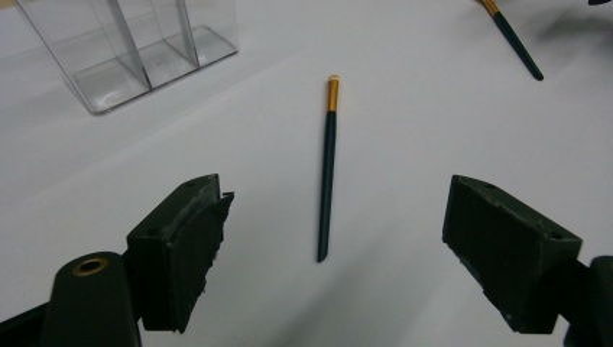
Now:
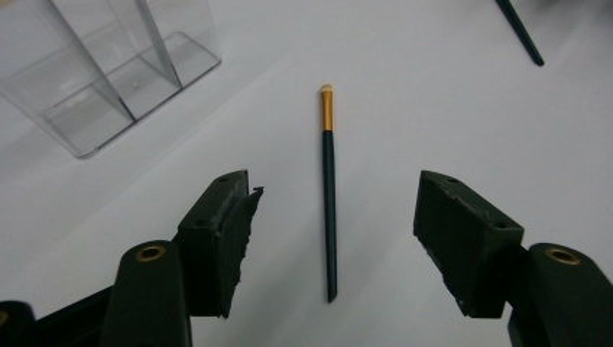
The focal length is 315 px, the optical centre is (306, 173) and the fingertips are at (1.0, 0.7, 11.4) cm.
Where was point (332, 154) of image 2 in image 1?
[333, 132]
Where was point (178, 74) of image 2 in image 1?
[198, 56]
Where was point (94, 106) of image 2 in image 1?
[118, 74]
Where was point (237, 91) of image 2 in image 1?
[250, 76]
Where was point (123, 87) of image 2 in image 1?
[147, 62]
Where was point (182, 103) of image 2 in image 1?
[198, 79]
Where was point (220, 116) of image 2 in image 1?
[231, 94]
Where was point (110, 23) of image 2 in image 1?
[146, 14]
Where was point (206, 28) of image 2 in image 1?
[228, 25]
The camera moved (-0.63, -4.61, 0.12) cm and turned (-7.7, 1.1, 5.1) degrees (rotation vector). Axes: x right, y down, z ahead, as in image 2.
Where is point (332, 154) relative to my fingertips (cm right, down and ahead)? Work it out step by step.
Match in image 1: (333, 132)
Lens distortion: small
Without the rotation = (333, 132) rotated by (7.7, -1.1, -5.1) degrees = (322, 86)
Parallax in y = 86 - 154 = -68 px
Pixels from centre = 86 - 173 = -87 px
Depth = (focal length × move down - pixels from centre × move ahead) / parallax = (315 × (-4.61) - (-87) × 0.12) / (-68) = (-1452.15 - (-10.44)) / (-68) = -1441.71 / (-68) = 21.2 cm
Right of the camera = (x - centre x) × depth / focal length = (332 - 306) × 21.2 / 315 = 1.7 cm
Down from the camera = (y - centre y) × depth / focal length = (154 - 173) × 21.2 / 315 = -1.3 cm
From the fingertips = (right, down, depth) - fingertips = (1.7, -1.3, 21.2) - (1.0, 0.7, 11.4) = (0.7, -2.0, 9.8) cm
Would closing now pinch that exact spot? no
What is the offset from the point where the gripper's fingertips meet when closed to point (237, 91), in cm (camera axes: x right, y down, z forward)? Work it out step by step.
Match in image 1: (250, 76)
Lens distortion: small
Without the rotation = (250, 76) rotated by (7.7, -1.1, -5.1) degrees = (230, 33)
Parallax in y = 33 - 91 = -58 px
Pixels from centre = 33 - 173 = -140 px
Depth = (focal length × move down - pixels from centre × move ahead) / parallax = (315 × (-4.61) - (-140) × 0.12) / (-58) = (-1452.15 - (-16.8)) / (-58) = -1435.35 / (-58) = 24.7 cm
Right of the camera = (x - centre x) × depth / focal length = (237 - 306) × 24.7 / 315 = -5.4 cm
Down from the camera = (y - centre y) × depth / focal length = (91 - 173) × 24.7 / 315 = -6.4 cm
From the fingertips = (right, down, depth) - fingertips = (-5.4, -6.4, 24.7) - (1.0, 0.7, 11.4) = (-6.4, -7.1, 13.3) cm
Would closing now pinch that exact spot? no
